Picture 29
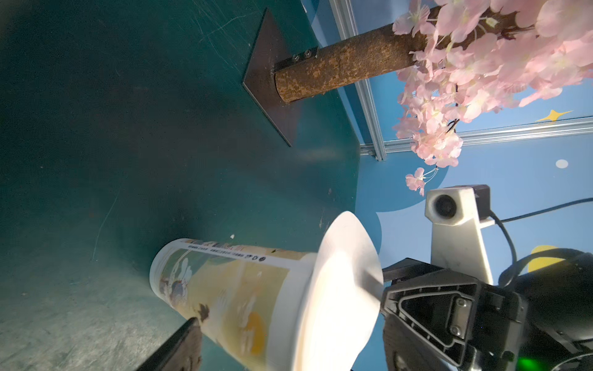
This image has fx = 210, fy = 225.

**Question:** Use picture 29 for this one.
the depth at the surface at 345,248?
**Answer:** Roughly 5.2 inches.

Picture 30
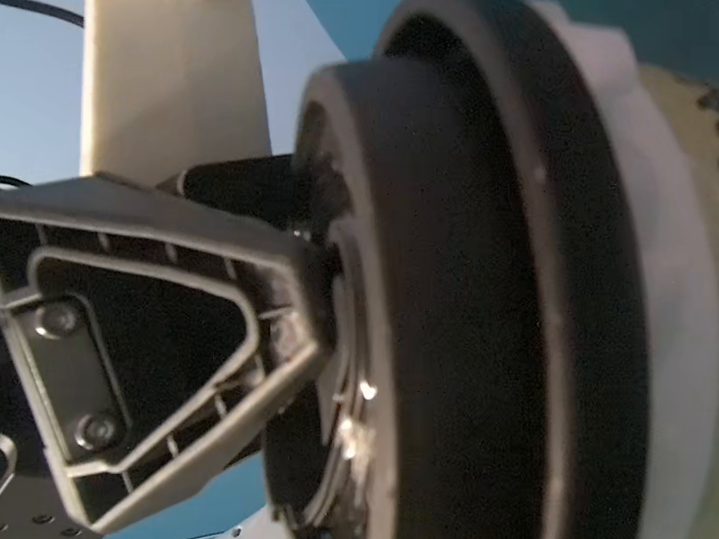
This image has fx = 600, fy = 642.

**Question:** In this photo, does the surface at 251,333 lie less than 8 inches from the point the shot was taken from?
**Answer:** Yes.

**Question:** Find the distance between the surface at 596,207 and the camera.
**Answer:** Roughly 2.3 inches.

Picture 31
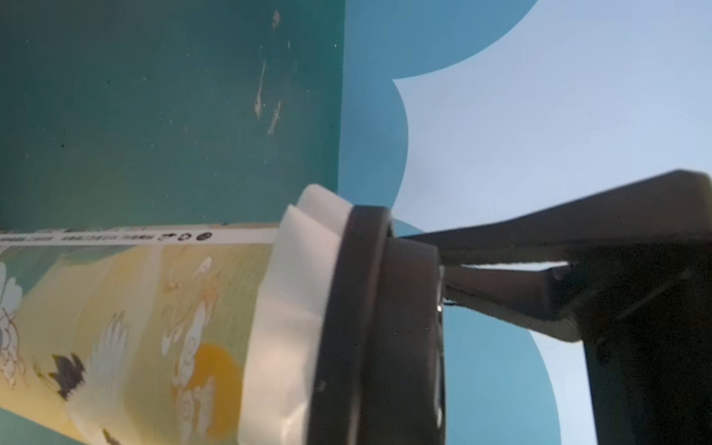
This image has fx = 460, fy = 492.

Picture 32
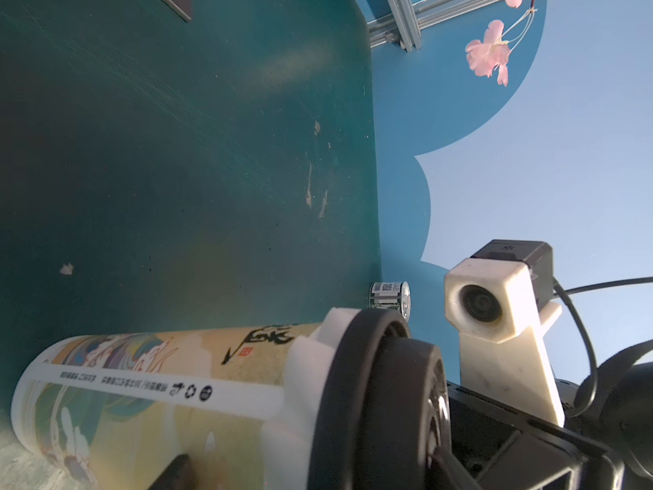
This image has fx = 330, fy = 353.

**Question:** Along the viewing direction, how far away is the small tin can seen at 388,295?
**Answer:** Roughly 22.4 inches.

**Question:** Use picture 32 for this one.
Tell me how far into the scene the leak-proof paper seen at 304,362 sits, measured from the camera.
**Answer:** Roughly 3.4 inches.

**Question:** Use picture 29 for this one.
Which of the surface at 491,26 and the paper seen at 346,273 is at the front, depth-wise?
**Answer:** The paper seen at 346,273.

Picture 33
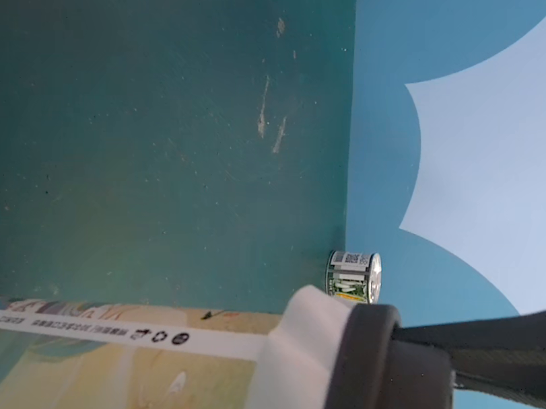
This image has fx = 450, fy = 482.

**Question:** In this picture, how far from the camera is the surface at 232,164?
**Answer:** Roughly 14.4 inches.

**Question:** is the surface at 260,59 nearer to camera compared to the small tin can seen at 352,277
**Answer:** Yes.

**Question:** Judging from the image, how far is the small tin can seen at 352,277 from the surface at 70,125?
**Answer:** Roughly 16.7 inches.

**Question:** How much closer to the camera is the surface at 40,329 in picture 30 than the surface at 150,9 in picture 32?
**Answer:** 2.9 inches.

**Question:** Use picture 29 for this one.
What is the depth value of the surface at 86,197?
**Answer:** Roughly 6.1 inches.

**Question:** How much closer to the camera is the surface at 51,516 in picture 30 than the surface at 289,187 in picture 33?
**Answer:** 7.6 inches.

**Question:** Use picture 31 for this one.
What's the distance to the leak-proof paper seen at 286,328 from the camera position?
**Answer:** Roughly 3.8 inches.

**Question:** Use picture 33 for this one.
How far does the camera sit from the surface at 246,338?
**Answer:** Roughly 4.0 inches.

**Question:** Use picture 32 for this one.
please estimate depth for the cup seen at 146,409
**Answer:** Roughly 3.9 inches.

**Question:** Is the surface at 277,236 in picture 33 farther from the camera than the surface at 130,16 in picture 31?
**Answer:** Yes.

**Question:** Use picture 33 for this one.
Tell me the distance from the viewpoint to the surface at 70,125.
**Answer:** Roughly 8.7 inches.

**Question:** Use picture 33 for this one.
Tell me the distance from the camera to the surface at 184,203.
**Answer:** Roughly 12.1 inches.

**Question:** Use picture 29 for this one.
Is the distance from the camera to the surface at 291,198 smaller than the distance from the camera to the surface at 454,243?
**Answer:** No.

